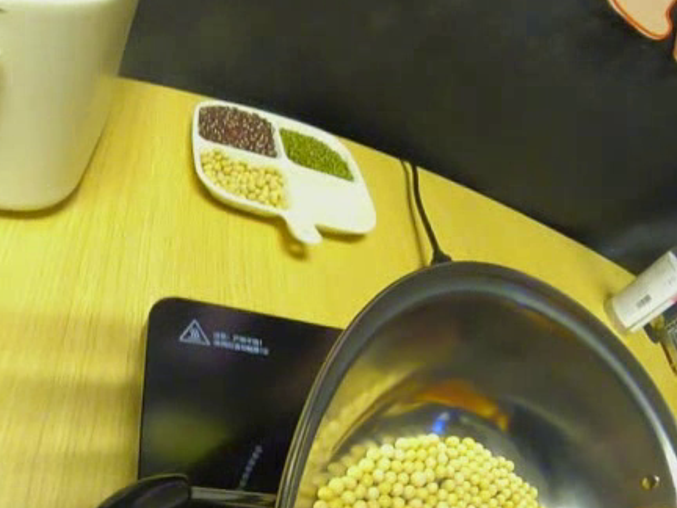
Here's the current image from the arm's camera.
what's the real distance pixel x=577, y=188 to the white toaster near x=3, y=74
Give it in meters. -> about 0.644 m
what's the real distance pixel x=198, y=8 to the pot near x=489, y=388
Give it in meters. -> about 0.411 m
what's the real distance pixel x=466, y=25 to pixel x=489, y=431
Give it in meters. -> about 0.409 m
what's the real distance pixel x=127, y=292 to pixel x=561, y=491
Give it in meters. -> about 0.258 m
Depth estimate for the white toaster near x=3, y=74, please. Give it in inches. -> about 6.4 in
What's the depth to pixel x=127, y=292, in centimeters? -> about 22.7 cm
